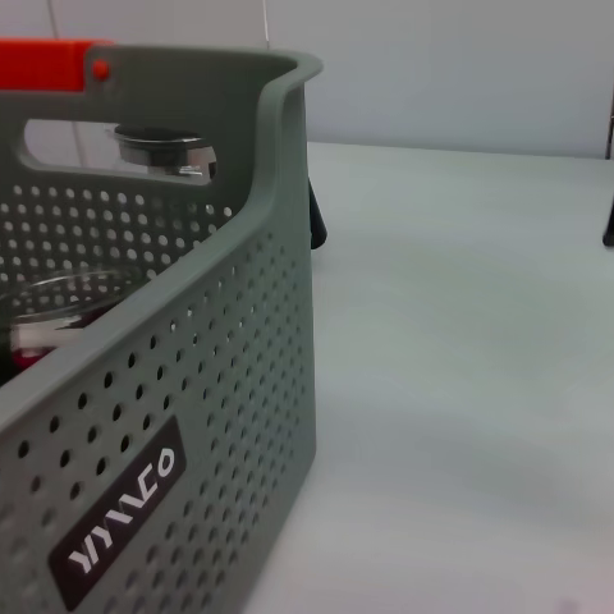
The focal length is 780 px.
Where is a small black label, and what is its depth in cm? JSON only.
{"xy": [113, 521], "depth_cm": 21.0}
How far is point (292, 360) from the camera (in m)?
0.326
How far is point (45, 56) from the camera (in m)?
0.367
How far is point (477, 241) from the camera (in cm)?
62.0
